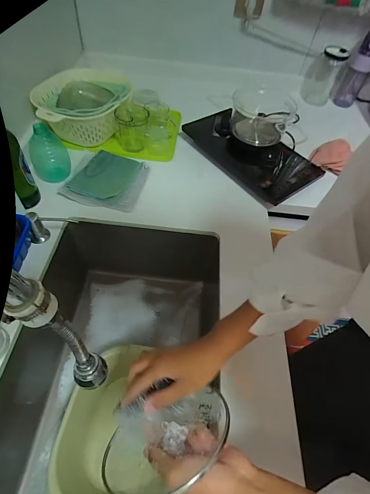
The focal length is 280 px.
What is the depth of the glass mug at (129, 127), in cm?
75.6
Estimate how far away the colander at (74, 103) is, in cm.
77.4
